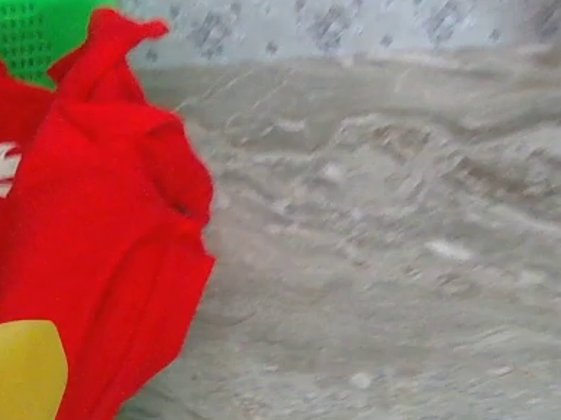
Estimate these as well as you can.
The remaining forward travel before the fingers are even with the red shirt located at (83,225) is 145 millimetres.
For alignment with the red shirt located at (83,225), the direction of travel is left.
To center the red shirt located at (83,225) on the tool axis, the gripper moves 118 millimetres to the left and 75 millimetres down.
